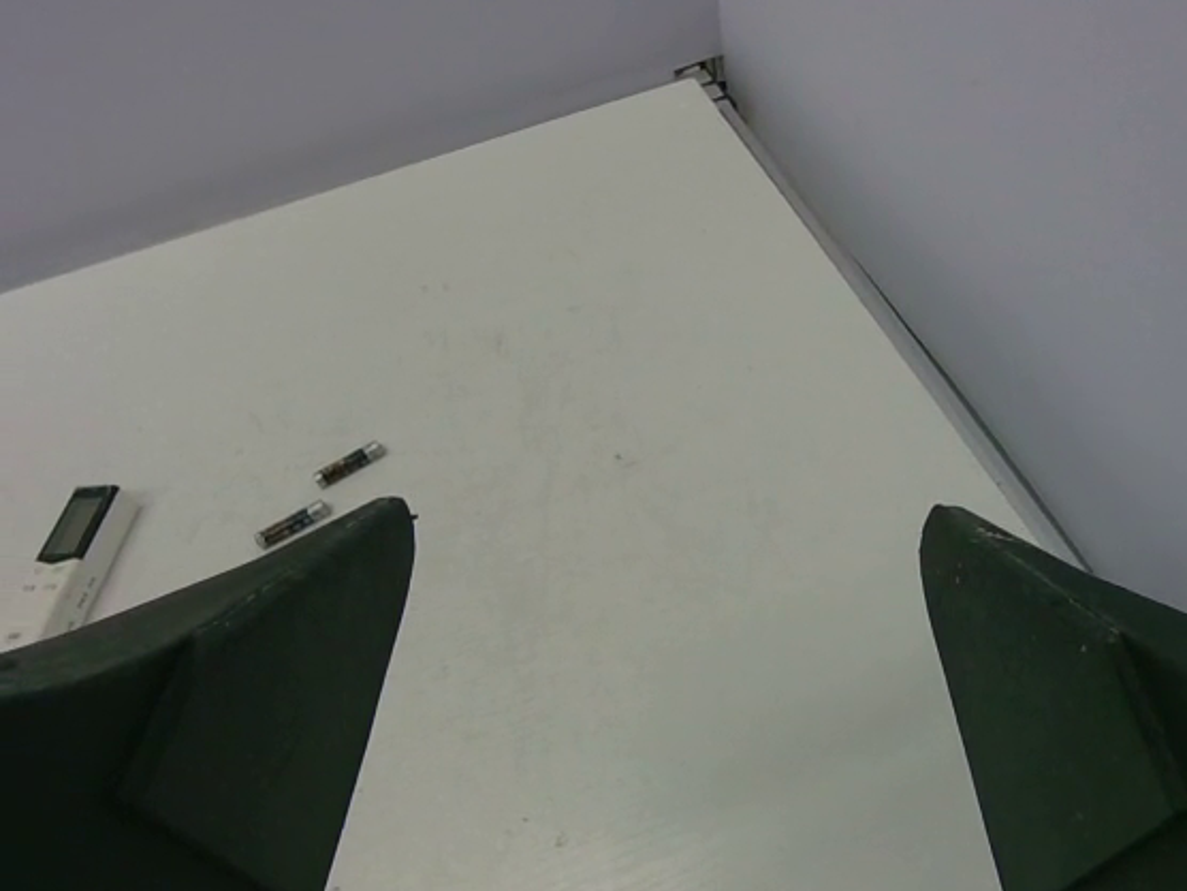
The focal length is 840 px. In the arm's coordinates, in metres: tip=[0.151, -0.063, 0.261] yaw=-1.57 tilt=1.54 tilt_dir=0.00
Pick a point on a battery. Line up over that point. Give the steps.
Battery: pixel (372, 449)
Going straight down, the gripper lands at: (755, 842)
Error right in the picture ≈ -0.220 m
Error up in the picture ≈ 0.223 m
Picture right, in the arm's axes = (cos(yaw), sin(yaw)) = (cos(-1.57), sin(-1.57)) = (0.001, -1.000)
Picture up, in the arm's axes = (-sin(yaw), cos(yaw)) = (1.000, 0.001)
Move = error right · picture right + error up · picture up = -0.220 · (0.001, -1.000) + 0.223 · (1.000, 0.001) = (0.223, 0.220) m
New position = tip + move = (0.151, -0.063) + (0.223, 0.220) = (0.374, 0.157) m
Distance to move = √(0.223² + 0.220²) = 0.313 m
Lined up already (within 0.02 m)? 0.313 ≥ 0.02, so no
